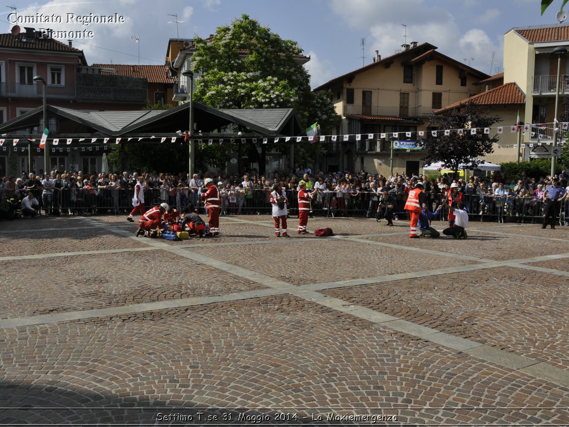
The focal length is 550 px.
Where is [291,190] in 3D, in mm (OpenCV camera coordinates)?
(288, -973, 23568)

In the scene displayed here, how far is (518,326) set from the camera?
286 inches

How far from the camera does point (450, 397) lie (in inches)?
196

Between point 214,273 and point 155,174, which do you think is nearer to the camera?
point 214,273

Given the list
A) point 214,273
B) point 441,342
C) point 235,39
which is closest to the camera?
point 441,342

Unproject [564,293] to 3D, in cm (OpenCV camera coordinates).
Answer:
(466, 132, 930)

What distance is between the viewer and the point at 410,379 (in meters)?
5.38

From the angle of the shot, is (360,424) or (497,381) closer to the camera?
(360,424)

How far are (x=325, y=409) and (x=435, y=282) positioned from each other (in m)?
5.86

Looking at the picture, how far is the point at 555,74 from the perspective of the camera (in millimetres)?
39120

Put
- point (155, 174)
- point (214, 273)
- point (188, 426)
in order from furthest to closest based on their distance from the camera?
point (155, 174), point (214, 273), point (188, 426)

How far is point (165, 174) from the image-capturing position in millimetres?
25463

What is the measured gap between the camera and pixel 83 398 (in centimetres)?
486

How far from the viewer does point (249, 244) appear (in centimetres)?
1485

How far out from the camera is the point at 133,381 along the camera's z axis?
5.25 metres

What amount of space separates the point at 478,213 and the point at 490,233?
4.84 metres

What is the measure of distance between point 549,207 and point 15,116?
128 feet

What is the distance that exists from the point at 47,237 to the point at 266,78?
24.4m

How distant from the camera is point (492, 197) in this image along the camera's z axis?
73.3 ft

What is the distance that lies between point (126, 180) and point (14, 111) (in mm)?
24879

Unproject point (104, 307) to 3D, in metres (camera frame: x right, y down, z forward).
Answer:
(-2.63, 1.37, 8.06)

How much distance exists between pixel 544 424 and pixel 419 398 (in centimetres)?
100

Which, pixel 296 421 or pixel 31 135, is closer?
pixel 296 421
